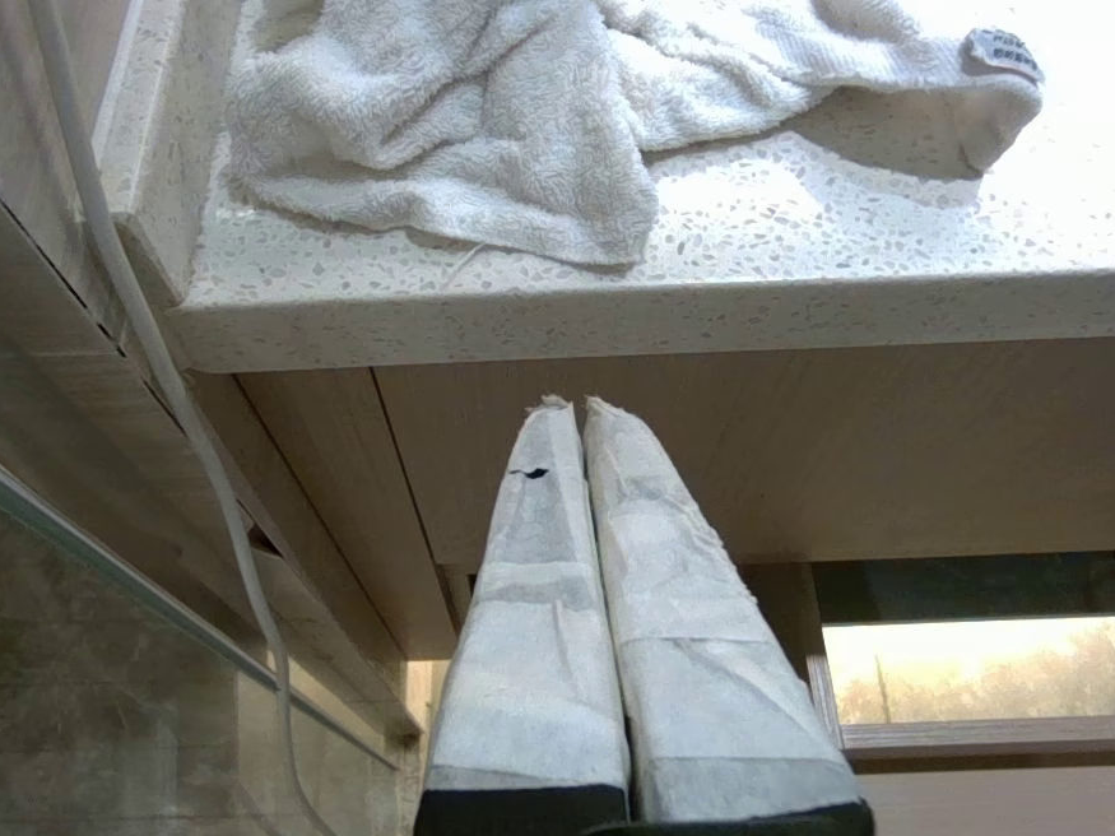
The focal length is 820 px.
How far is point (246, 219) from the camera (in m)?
0.263
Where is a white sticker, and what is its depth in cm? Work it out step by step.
Position in the image: (1000, 52)
Edge pixels: (968, 38), (1036, 62)
Size in the image = sqrt((1036 - 968)^2 + (62 - 38)^2) = 72 px
Actual size: about 2.2 cm
Depth = focal length * actual size / size in the image = 820 * 2.2 / 72 = 25.1 cm
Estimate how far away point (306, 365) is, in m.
0.287
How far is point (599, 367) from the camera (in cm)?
35.4
